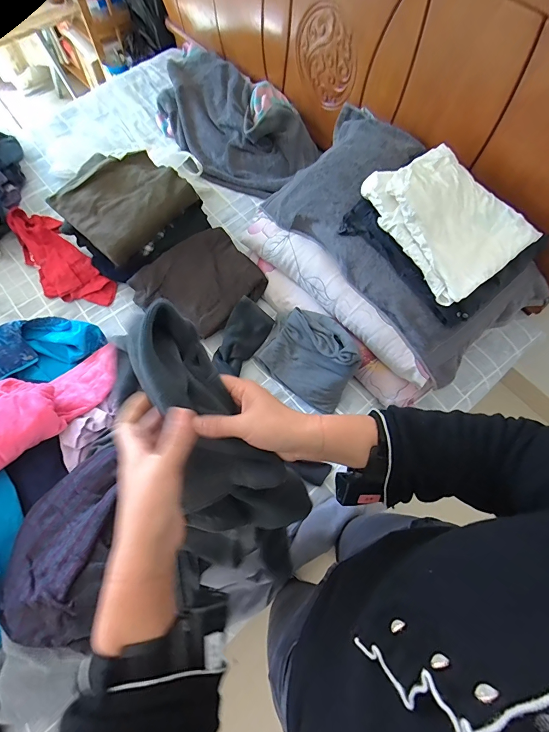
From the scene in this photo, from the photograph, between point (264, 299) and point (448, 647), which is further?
point (264, 299)

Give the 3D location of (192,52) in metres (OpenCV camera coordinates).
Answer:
(-0.305, -1.162, 1.316)

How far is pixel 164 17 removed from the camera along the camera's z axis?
4.599 feet

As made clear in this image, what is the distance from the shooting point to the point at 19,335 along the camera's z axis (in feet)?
2.91

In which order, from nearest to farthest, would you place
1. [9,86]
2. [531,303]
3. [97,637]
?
[97,637] < [531,303] < [9,86]

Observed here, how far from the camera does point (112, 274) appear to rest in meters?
1.01

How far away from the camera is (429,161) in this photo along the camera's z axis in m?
0.79

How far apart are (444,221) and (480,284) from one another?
15.4 cm

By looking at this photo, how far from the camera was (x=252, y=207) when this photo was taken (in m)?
1.16

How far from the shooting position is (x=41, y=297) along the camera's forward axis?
3.304 feet

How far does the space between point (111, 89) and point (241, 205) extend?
716mm

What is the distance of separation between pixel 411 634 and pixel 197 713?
6.77 inches

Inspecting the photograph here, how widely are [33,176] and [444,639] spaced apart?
1520 millimetres

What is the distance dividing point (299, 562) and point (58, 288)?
94.3 centimetres

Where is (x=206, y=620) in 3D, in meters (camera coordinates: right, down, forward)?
(-0.052, 0.195, 0.272)

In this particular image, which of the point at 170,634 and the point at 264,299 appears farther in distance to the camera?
the point at 264,299

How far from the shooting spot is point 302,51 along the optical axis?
103.1cm

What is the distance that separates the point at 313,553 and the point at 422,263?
623 millimetres

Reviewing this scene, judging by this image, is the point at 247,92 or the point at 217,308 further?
the point at 247,92

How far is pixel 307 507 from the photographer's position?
41.5cm

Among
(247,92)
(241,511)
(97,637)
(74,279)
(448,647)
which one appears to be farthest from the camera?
(247,92)

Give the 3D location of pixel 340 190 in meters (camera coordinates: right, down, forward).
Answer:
(0.159, -0.424, 0.859)

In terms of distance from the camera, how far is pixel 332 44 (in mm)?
955
